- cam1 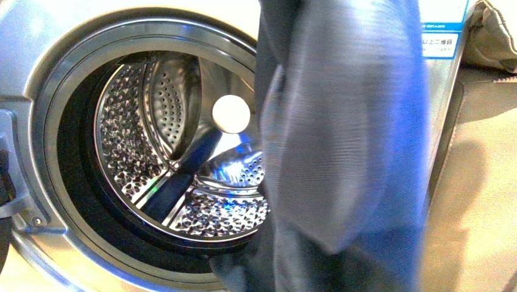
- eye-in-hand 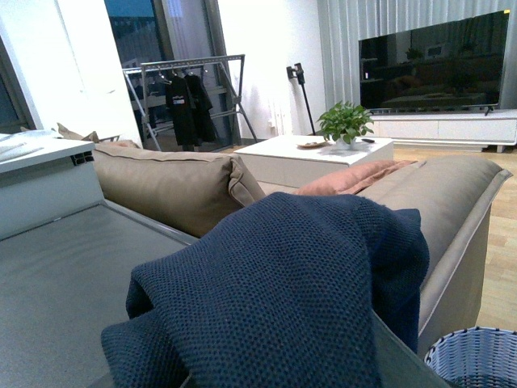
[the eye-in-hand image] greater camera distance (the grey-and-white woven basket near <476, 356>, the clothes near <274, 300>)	the grey-and-white woven basket
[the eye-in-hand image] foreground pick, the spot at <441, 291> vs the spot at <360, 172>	the spot at <441, 291>
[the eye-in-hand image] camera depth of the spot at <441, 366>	29.3 inches
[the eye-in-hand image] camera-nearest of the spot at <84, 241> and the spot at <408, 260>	the spot at <408, 260>
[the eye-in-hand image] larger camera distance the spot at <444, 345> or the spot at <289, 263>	the spot at <444, 345>
